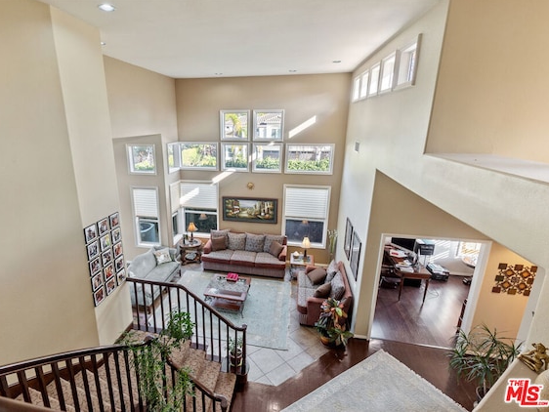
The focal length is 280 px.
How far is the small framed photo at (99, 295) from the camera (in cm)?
370.1
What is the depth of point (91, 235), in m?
3.55
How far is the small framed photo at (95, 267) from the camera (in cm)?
362.9
